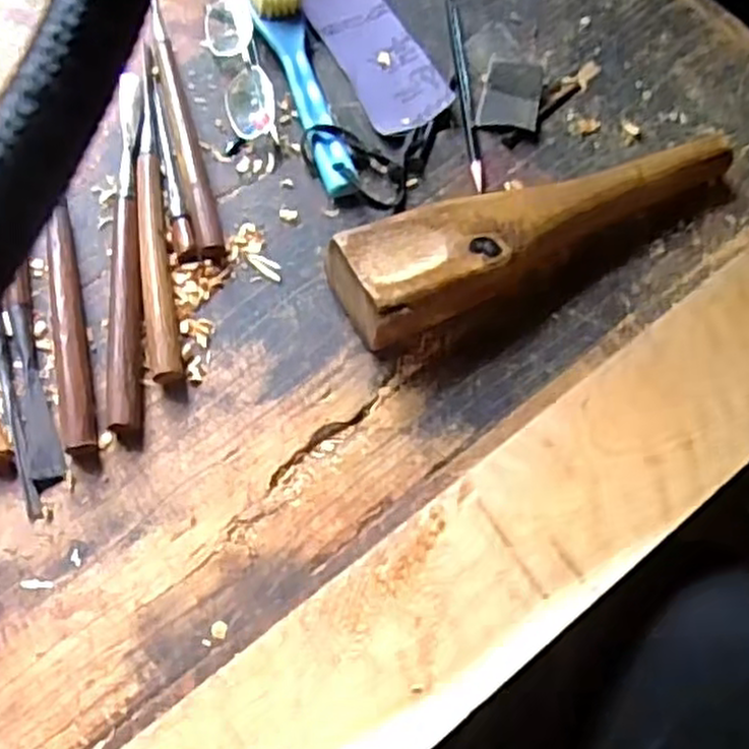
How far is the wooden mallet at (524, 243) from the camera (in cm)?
47.5
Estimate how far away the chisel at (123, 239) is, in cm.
47.9
